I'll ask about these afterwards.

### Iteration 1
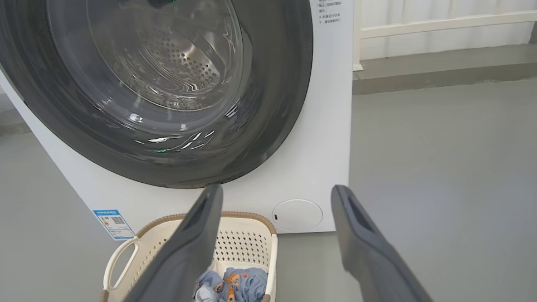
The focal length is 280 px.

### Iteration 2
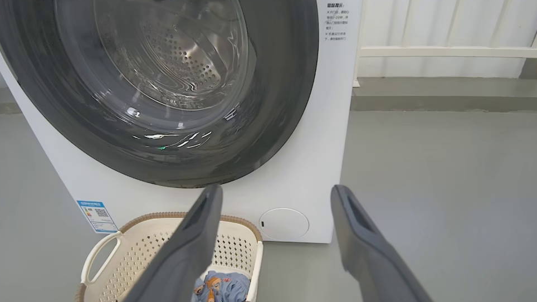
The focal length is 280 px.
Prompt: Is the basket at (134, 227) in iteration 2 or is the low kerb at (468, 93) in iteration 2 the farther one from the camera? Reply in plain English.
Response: the low kerb


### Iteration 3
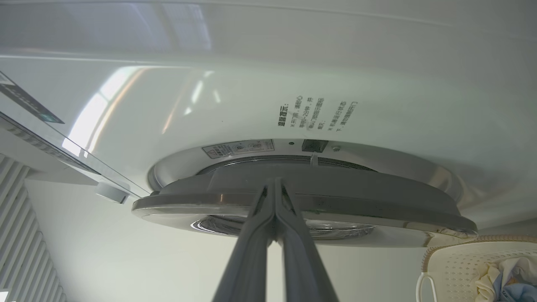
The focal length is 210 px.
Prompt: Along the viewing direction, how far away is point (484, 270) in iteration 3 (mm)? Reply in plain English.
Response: Point (484, 270) in iteration 3 sits about 393 mm away.

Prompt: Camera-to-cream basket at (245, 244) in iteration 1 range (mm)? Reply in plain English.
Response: Depth: 560 mm.

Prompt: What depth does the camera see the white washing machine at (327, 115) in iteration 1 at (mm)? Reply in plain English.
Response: Somewhere near 429 mm.

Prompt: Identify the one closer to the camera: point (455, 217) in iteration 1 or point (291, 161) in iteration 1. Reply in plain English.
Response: Point (291, 161) in iteration 1 sits closer.

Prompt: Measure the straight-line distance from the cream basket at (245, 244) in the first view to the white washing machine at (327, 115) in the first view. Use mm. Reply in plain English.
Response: Just about 308 mm.

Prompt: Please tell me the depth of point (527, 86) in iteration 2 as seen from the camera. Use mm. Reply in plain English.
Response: It's 1180 mm away.

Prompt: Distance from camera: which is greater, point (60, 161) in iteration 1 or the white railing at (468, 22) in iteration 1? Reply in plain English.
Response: That would be the white railing at (468, 22) in iteration 1.

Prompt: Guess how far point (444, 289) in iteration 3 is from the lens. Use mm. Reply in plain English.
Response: About 405 mm.

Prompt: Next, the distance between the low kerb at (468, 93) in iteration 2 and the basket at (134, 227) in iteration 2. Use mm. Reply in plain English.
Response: Best guess: 1318 mm.

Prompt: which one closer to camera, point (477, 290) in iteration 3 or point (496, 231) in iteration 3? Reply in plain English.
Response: Point (496, 231) in iteration 3 is closer.

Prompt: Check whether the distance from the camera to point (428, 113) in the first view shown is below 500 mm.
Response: Nope.

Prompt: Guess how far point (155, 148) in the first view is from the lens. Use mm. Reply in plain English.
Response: About 458 mm.

